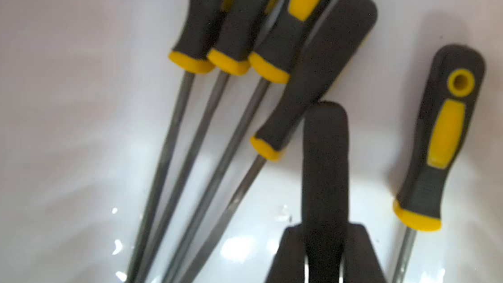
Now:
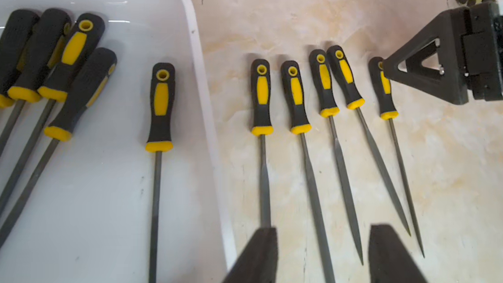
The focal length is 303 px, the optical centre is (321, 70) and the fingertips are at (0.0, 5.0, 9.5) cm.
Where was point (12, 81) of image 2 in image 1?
[214, 33]
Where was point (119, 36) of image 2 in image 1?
out of view
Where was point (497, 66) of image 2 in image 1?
out of view
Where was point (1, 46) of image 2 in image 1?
out of view
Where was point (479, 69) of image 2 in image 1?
out of view
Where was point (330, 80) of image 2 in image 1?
out of view
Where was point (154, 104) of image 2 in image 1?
[429, 142]
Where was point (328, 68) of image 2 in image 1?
out of view
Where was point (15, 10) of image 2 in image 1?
out of view
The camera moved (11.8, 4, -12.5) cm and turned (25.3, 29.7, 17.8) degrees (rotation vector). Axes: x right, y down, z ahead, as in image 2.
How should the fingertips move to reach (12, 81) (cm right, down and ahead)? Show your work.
In image 1: (214, 33)
Lens distortion: small
With the camera's turn undone = (214, 33) rotated by (-25.3, -29.7, -17.8) degrees = (-38, 279)
Shift in y = 279 - 81 = 198 px
Pixels from centre = 279 - 70 = 209 px
Depth = (focal length * move down - pixels from centre * move ahead) / shift = (303 * 4 - 209 * (-12.5)) / 198 = (1212 - (-2612.5)) / 198 = 3824.5 / 198 = 19.3 cm
Right of the camera = (x - centre x) * depth / focal length = (12 - 321) * 19.3 / 303 = -19.7 cm
Down from the camera = (y - centre y) * depth / focal length = (81 - 70) * 19.3 / 303 = 0.7 cm
From the fingertips = (right, down, depth) - fingertips = (-19.7, 0.7, 19.3) - (0.0, 5.0, 9.5) = (-19.7, -4.3, 9.8) cm
Would the fingertips close on that exact spot? no
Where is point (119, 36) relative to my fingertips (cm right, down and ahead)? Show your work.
In image 1: out of view, so can't triangulate
Depth ≈ 23.9 cm
Right of the camera ≈ -16.1 cm
Down from the camera ≈ -2.5 cm
From the fingertips = (right, down, depth) - fingertips = (-16.1, -2.5, 23.9) - (0.0, 5.0, 9.5) = (-16.1, -7.5, 14.4) cm
Would the fingertips close on that exact spot? no
